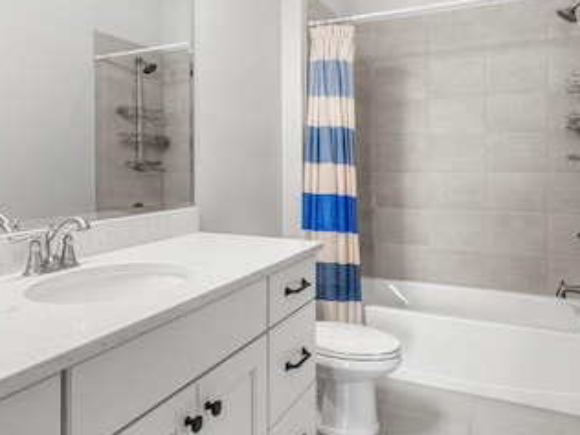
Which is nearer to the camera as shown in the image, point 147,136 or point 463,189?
point 147,136

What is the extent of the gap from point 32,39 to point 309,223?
1644mm

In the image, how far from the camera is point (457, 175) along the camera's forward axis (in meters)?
3.05

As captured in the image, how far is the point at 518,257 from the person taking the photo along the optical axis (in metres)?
2.95

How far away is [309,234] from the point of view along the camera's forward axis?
258cm

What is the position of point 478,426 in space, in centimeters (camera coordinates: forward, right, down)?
(222, 82, 90)

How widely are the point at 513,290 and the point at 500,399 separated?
0.76m

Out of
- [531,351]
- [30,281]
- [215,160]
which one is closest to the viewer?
[30,281]

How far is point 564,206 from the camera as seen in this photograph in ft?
9.19

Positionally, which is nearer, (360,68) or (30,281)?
(30,281)

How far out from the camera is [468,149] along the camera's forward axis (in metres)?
3.00

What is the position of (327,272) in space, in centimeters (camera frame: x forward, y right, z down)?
(257, 19, 28)

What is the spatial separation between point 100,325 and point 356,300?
1.93 metres

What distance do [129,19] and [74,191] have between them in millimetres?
619

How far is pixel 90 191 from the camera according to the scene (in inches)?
56.5

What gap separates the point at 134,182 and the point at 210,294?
2.42 ft

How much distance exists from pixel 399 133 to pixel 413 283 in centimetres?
100

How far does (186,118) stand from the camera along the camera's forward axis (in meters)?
1.77

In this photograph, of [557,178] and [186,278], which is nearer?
[186,278]

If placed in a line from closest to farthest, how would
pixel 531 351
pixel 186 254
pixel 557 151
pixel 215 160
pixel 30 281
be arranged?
1. pixel 30 281
2. pixel 186 254
3. pixel 215 160
4. pixel 531 351
5. pixel 557 151

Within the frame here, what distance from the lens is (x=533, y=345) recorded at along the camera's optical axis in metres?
2.34

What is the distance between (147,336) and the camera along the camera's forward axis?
88cm

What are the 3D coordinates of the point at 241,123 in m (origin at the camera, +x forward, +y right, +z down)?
(2.17, -0.23, -0.44)
